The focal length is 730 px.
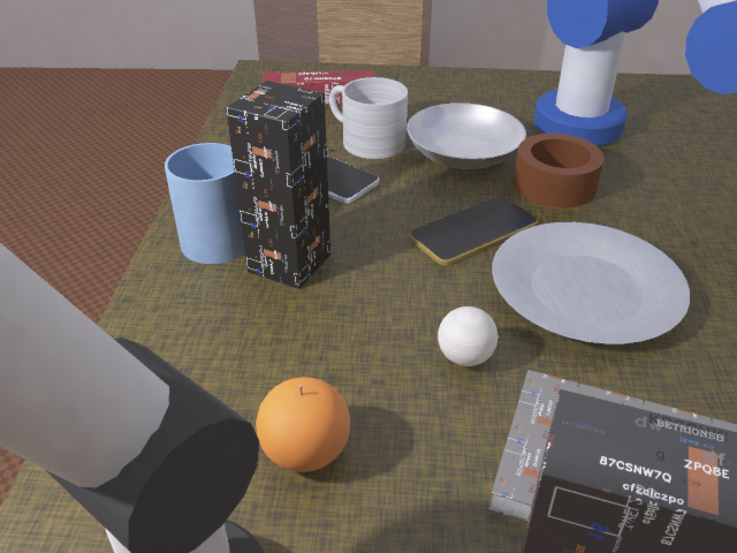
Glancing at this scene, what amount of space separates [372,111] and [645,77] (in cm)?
54.8

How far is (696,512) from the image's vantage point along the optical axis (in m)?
0.351

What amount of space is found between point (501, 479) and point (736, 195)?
591 millimetres

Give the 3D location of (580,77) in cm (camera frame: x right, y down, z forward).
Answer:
(29.5, -27.6, 101.2)

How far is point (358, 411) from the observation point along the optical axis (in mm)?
662

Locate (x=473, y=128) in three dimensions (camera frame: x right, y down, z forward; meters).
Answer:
(0.153, -0.215, 1.062)

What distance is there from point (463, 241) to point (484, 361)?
20.3 centimetres

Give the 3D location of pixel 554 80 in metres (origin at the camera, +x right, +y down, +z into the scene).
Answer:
(0.313, -0.331, 1.228)

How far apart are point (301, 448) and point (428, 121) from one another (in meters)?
0.616

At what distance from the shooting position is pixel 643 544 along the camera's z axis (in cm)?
37.6

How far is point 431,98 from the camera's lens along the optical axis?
46.06 inches

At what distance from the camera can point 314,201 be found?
30.25 inches

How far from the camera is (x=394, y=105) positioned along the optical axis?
3.206 feet

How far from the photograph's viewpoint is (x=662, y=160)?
1.017 metres

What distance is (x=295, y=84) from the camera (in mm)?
1130

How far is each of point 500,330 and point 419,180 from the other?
30.0cm

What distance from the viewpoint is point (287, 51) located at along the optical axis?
9.101ft
